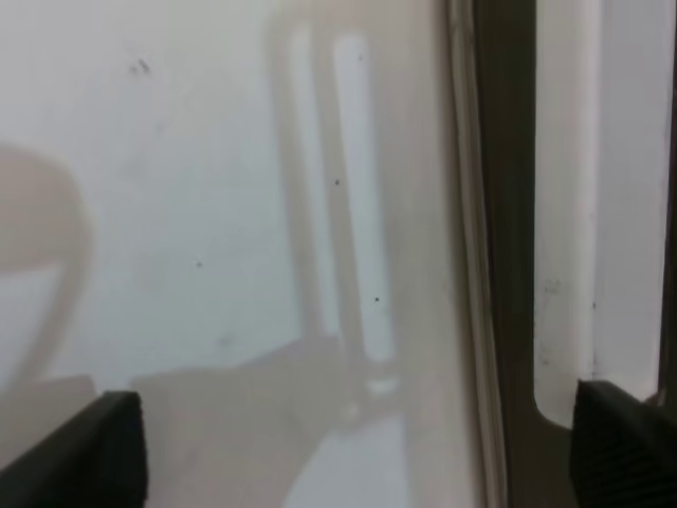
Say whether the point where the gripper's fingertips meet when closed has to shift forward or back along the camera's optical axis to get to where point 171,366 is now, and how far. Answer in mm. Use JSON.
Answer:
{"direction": "forward", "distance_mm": 27}

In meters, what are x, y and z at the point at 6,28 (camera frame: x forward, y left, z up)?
(0.120, 0.062, 0.042)

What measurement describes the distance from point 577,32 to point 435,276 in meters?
0.093

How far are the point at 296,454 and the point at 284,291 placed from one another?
0.045 meters

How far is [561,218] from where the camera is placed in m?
0.129

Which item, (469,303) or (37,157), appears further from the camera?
(469,303)

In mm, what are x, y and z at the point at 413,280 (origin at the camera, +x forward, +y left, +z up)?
(192, -22, -8)

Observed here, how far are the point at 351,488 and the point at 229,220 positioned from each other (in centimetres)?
8.7

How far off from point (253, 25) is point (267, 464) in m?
0.108

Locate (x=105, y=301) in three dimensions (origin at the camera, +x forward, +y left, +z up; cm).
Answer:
(13.7, 5.0, -1.0)

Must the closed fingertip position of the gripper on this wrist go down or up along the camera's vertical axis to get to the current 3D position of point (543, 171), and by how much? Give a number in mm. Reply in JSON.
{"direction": "up", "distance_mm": 46}

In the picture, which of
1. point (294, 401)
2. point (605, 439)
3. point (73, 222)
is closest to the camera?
point (605, 439)

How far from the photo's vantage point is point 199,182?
146 millimetres

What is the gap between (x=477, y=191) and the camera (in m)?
0.204

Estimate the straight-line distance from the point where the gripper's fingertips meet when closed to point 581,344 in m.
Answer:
0.050

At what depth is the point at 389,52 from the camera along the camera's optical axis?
17.8 centimetres

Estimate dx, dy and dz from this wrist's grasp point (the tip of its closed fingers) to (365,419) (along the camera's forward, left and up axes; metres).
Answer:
(0.066, -0.005, -0.018)

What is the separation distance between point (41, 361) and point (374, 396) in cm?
9.2

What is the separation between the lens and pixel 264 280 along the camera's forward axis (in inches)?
6.30

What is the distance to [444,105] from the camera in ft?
0.633

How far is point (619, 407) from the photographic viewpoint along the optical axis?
0.339ft

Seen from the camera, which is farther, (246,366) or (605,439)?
(246,366)

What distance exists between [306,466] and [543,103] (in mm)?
110

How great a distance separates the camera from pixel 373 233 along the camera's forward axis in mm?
181

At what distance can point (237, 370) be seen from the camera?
15.8cm

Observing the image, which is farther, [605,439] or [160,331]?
[160,331]

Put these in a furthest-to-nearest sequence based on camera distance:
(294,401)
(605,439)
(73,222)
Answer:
(294,401), (73,222), (605,439)
